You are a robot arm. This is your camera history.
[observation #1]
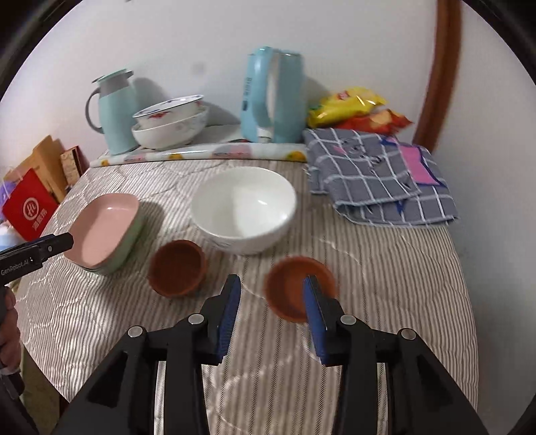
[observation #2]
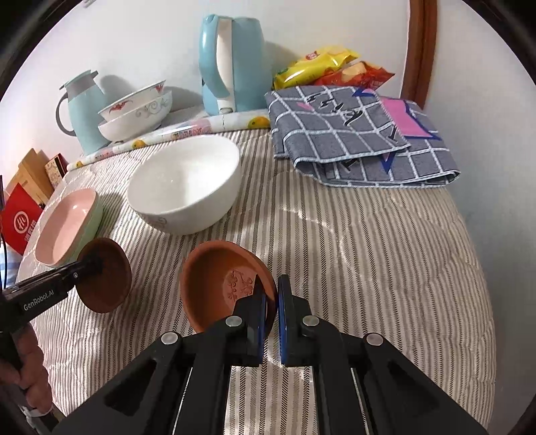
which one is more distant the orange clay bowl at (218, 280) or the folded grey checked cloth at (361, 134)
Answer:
the folded grey checked cloth
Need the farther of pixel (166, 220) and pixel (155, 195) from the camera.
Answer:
pixel (155, 195)
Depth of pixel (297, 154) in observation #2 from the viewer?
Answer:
roughly 19.8 centimeters
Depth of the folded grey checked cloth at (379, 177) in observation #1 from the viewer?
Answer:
roughly 29.8 centimeters
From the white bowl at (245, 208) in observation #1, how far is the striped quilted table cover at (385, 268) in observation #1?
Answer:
roughly 20.5 centimeters
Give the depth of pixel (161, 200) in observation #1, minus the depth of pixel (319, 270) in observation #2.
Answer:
14.0 centimeters
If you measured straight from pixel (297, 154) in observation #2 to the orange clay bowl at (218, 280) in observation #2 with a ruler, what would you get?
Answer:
roughly 14.2 centimeters
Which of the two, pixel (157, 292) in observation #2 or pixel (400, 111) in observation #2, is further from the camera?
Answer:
pixel (400, 111) in observation #2
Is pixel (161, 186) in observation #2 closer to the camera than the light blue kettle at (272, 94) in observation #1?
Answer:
yes
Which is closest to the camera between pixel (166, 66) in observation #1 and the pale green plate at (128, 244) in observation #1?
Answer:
the pale green plate at (128, 244) in observation #1
